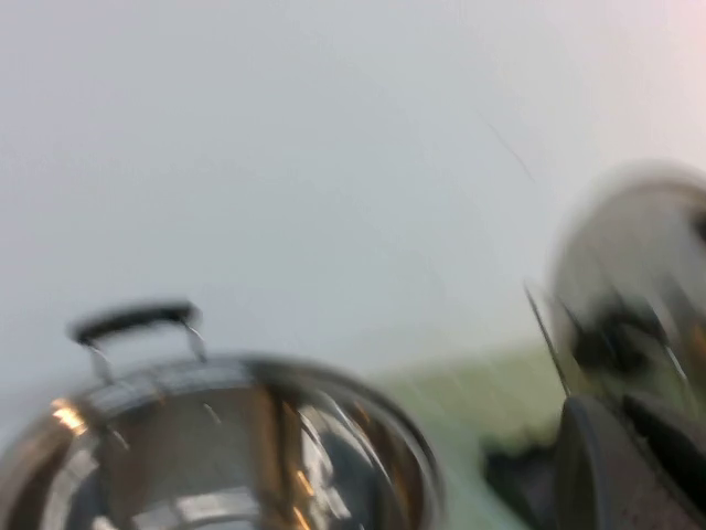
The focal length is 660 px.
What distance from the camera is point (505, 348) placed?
30.86 inches

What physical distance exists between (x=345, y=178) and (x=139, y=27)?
0.710ft

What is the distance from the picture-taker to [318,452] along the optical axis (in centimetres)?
45.4

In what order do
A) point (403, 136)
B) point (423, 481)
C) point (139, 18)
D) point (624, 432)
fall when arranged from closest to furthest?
point (624, 432) → point (423, 481) → point (139, 18) → point (403, 136)

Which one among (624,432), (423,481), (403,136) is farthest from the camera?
(403,136)

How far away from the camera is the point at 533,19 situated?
25.66 inches

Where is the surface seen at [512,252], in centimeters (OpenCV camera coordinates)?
(18.4, -2.5, 75.1)

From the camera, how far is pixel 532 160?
2.351 feet

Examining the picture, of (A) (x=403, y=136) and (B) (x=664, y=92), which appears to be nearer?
(A) (x=403, y=136)

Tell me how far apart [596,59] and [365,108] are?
0.912 ft

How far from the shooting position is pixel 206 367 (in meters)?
0.459

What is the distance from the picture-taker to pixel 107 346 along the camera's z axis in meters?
0.567

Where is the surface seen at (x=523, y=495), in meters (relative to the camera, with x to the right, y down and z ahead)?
(0.134, 0.170, 0.516)

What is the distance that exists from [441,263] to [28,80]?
420 mm

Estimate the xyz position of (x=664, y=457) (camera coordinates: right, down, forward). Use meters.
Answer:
(0.043, 0.025, 0.091)

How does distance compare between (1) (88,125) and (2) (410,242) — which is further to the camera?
(2) (410,242)

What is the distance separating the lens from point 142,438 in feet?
1.471

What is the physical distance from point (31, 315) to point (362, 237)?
0.973ft

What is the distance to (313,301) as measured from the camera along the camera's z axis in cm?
64.9

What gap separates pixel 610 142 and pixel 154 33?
513mm

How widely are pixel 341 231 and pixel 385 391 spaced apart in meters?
0.177

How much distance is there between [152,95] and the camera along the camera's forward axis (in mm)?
509

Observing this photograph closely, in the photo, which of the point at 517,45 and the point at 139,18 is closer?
the point at 139,18
